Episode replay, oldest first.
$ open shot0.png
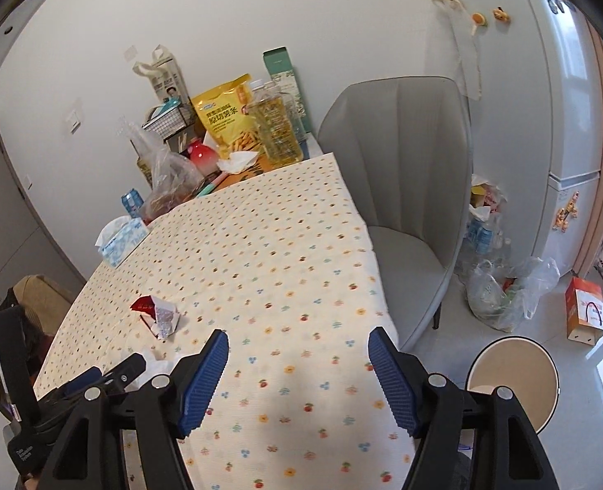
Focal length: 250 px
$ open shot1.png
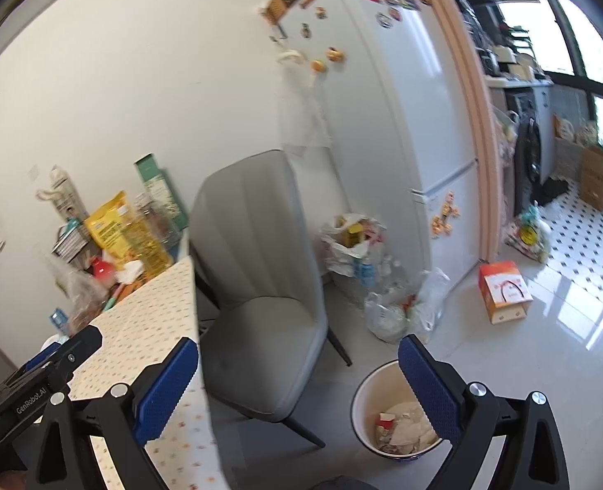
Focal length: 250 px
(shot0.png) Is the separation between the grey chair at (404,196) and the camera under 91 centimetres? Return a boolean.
true
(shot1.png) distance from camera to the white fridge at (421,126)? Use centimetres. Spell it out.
sixty-nine centimetres
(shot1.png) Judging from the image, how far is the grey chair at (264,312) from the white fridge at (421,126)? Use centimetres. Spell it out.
eighty centimetres
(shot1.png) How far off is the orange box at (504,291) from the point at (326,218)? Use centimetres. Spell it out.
ninety-four centimetres
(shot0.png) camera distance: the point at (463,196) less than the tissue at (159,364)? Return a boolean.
false
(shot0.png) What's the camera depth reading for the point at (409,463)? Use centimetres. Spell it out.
eleven centimetres
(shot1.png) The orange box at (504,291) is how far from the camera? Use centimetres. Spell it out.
eighty-one centimetres
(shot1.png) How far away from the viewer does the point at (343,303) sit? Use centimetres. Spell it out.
one hundred thirty centimetres
